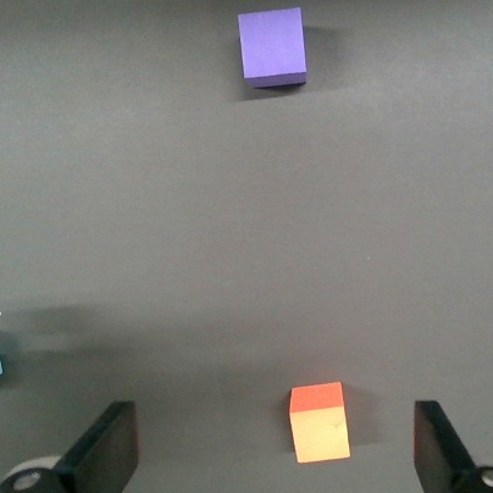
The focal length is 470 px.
Question: Would you mind estimating how wide the purple block at (271, 34) is in centimeters? Answer in JSON.
Answer: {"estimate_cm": 6.1}

Question: Would you mind estimating how wide the orange block at (316, 410) is in centimeters? Answer in JSON.
Answer: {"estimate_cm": 6.0}

